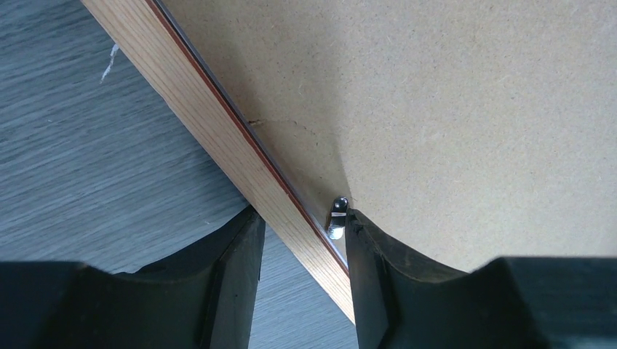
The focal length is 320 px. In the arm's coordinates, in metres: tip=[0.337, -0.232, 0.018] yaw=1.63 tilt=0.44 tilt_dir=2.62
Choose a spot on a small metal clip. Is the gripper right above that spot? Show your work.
Small metal clip: at (335, 227)
Spot straight below the gripper: (301, 213)
Offset right in the picture ≈ 0.018 m
Offset up in the picture ≈ -0.013 m
Picture right, in the arm's axes = (cos(yaw), sin(yaw)) = (cos(1.63), sin(1.63)) = (-0.059, 0.998)
Picture up, in the arm's axes = (-sin(yaw), cos(yaw)) = (-0.998, -0.059)
Move = offset right × picture right + offset up × picture up = 0.018 × (-0.059, 0.998) + (-0.013) × (-0.998, -0.059) = (0.012, 0.019) m
Target = tip + move = (0.337, -0.232) + (0.012, 0.019) = (0.349, -0.213) m
Length of the move = √(0.012² + 0.019²) = 0.022 m
Lined up (within 0.02 m)? 0.022 ≥ 0.02, so no
